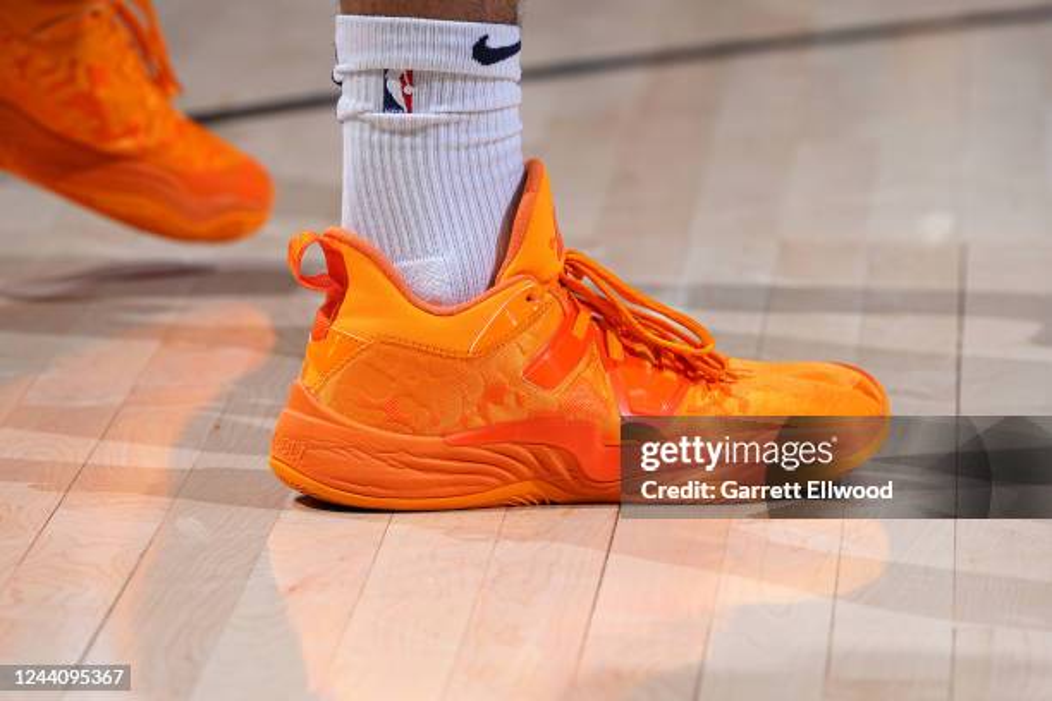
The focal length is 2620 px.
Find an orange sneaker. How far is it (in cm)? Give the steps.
Position in the image: (507, 378)
Edges: (291, 394), (863, 373)
Span in pixels = √((863 - 291)² + (394 - 373)²) = 572 px
True span ≈ 29.2 cm
Depth = focal length · true span / span in pixels = 2620 · 29.2 / 572 = 133.7 cm
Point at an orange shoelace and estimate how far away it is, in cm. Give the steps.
Position in the image: (642, 322)
Edges: (562, 268), (731, 378)
Span in pixels = √((731 - 562)² + (378 - 268)²) = 202 px
True span ≈ 10.5 cm
Depth = focal length · true span / span in pixels = 2620 · 10.5 / 202 = 136.2 cm
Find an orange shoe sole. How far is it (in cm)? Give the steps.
Position in the image: (451, 466)
Edges: (270, 461), (863, 461)
Span in pixels = 863 - 270 = 593 px
True span ≈ 30.3 cm
Depth = focal length · true span / span in pixels = 2620 · 30.3 / 593 = 133.9 cm
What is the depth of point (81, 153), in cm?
164.9
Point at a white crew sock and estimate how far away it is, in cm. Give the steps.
Position in the image: (430, 146)
Edges: (416, 19), (451, 301)
Span in pixels = √((451 - 416)² + (301 - 19)²) = 284 px
True span ≈ 14.3 cm
Depth = focal length · true span / span in pixels = 2620 · 14.3 / 284 = 131.9 cm
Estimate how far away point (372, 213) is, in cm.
132.9
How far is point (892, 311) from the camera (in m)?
1.603
